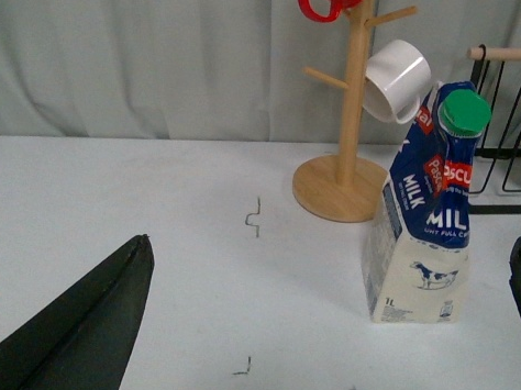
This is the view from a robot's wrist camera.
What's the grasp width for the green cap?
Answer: approx. 3.0 cm
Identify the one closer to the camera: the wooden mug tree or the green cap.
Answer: the green cap
